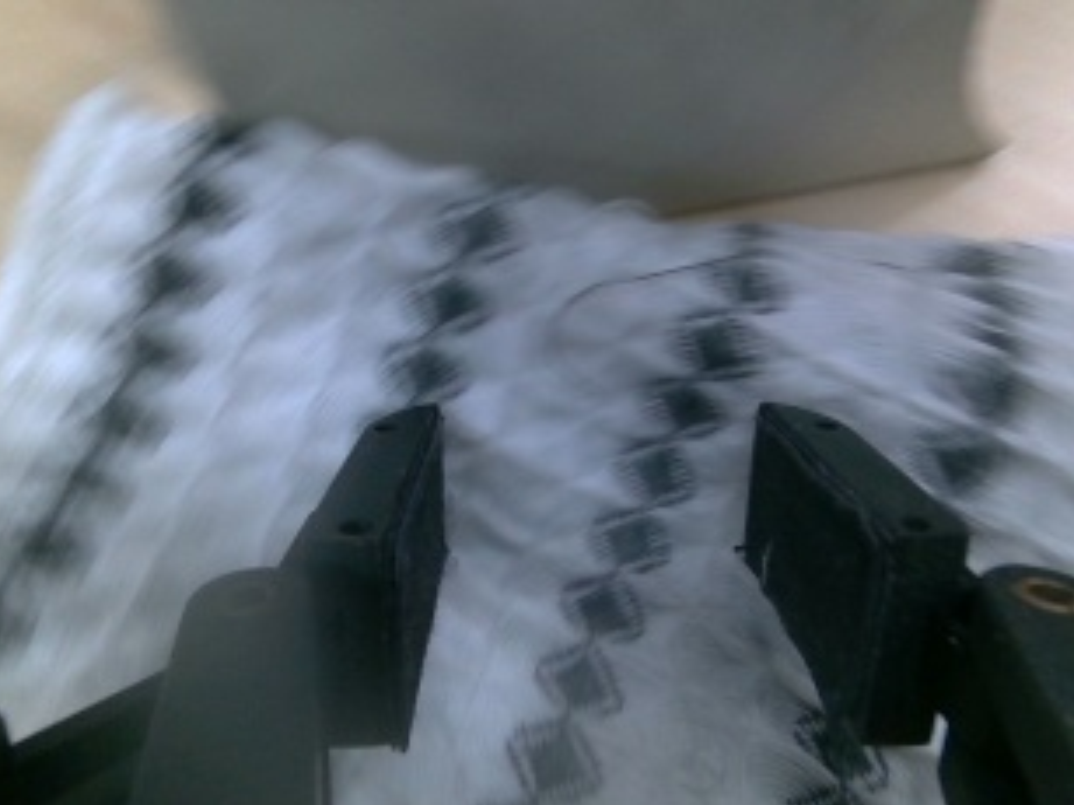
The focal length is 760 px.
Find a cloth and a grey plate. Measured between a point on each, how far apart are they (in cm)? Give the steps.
Cloth: at (578, 330), depth ~ 12.5 cm
Grey plate: at (578, 68), depth ~ 13.6 cm
Difference across the image ~ 4.8 cm
Depth difference = 13.6 - 12.5 = 1.1 cm
Distance = sqrt(difference across the image**2 + depth difference**2) = sqrt(4.8**2 + 1.1**2) = 4.9 cm
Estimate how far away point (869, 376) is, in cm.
11.5
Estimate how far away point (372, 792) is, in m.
0.09
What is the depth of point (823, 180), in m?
0.15
